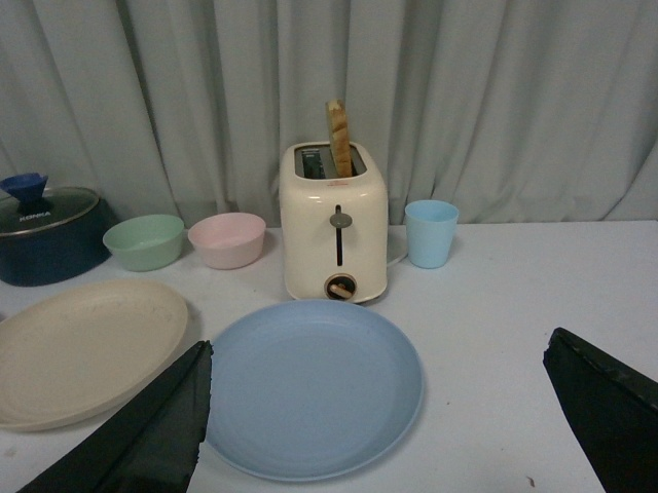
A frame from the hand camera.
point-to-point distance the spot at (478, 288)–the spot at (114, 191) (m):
0.591
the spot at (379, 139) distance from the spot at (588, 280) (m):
0.357
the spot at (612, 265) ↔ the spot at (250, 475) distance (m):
0.575
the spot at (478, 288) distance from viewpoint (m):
0.561
